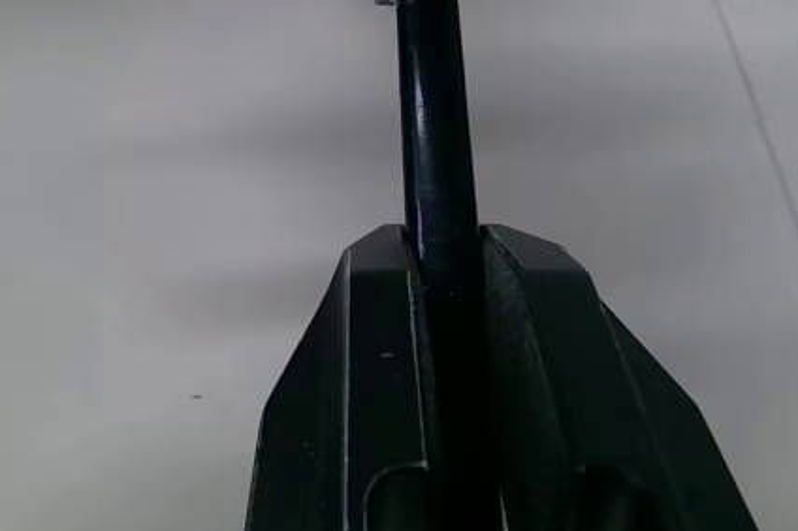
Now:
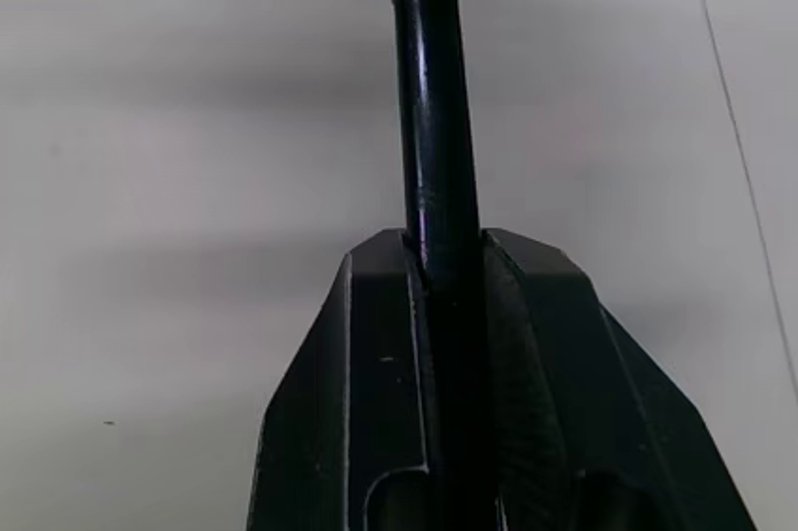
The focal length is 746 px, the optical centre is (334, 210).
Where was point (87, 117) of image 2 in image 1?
[153, 156]
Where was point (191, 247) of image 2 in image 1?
[250, 259]
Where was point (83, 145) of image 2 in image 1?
[152, 180]
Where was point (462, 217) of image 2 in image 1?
on the gripper
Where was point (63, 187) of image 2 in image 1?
[137, 216]
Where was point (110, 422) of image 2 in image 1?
[190, 413]
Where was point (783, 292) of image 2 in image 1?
out of view
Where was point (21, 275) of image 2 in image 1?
[108, 293]
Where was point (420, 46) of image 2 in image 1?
moved
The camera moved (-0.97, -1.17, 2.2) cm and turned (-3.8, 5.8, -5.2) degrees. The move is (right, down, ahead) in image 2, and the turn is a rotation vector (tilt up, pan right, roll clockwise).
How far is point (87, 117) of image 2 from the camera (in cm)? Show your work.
Same point in image 1: (153, 156)
Lens distortion: small
With the camera's turn undone = (153, 156) rotated by (3.8, -5.8, 5.2) degrees = (77, 83)
Parallax in y = 83 − 117 = -34 px
Pixels from centre = 83 − 210 = -127 px
Depth = (focal length × move down − pixels from centre × move ahead) / parallax = (746 × (-1.17) − (-127) × 2.2) / (-34) = (-872.82 − (-279.4)) / (-34) = -593.42 / (-34) = 17.5 cm
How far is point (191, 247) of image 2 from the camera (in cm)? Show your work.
Same point in image 1: (250, 259)
Lens distortion: small
With the camera's turn undone = (250, 259) rotated by (3.8, -5.8, 5.2) degrees = (171, 198)
Parallax in y = 198 − 247 = -49 px
Pixels from centre = 198 − 210 = -12 px
Depth = (focal length × move down − pixels from centre × move ahead) / parallax = (746 × (-1.17) − (-12) × 2.2) / (-49) = (-872.82 − (-26.4)) / (-49) = -846.42 / (-49) = 17.3 cm
